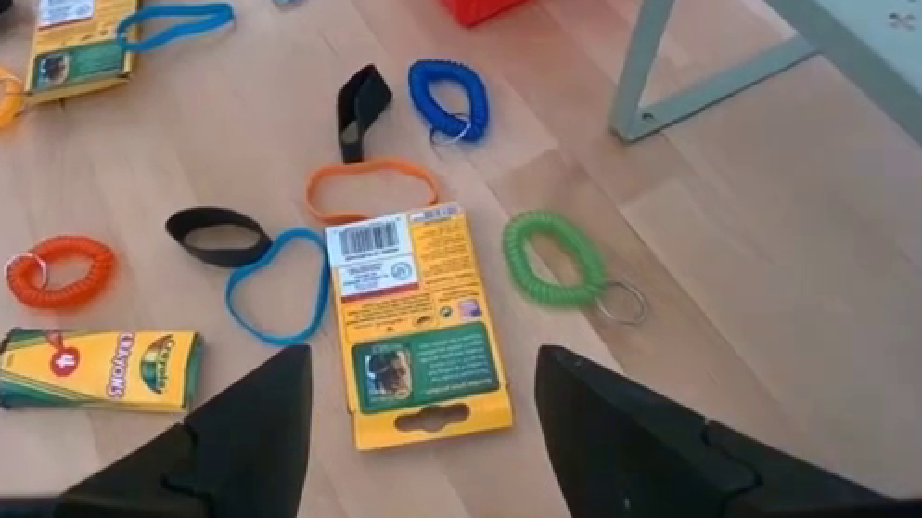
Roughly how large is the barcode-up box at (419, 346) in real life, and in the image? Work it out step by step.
Real span: about 11.2 cm
Edges: (397, 214), (435, 439)
Span in pixels = sqrt((435 - 397)^2 + (439 - 214)^2) = 228 px
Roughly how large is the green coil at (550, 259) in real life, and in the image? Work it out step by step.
Real span: about 4.5 cm
Edges: (507, 259), (601, 259)
Span in pixels = 601 - 507 = 94 px
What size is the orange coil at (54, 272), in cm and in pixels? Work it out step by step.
Real span: about 5.9 cm
Edges: (6, 272), (112, 272)
Span in pixels = 112 - 6 = 106 px
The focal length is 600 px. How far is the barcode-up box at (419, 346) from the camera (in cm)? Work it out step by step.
Distance = focal length * real span / span in pixels = 600 * 11.2 / 228 = 29.5 cm
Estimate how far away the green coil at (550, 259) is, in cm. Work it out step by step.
Distance = focal length * real span / span in pixels = 600 * 4.5 / 94 = 28.7 cm
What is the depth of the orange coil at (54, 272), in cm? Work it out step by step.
Distance = focal length * real span / span in pixels = 600 * 5.9 / 106 = 33.4 cm
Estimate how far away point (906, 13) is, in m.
0.17
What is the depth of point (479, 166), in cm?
32.4
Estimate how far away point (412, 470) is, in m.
0.27
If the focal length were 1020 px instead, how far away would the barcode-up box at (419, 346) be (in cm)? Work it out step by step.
Distance = focal length * real span / span in pixels = 1020 * 11.2 / 228 = 50.1 cm
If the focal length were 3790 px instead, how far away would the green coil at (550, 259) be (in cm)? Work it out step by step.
Distance = focal length * real span / span in pixels = 3790 * 4.5 / 94 = 181.4 cm
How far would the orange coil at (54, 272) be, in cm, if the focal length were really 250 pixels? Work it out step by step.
Distance = focal length * real span / span in pixels = 250 * 5.9 / 106 = 13.9 cm
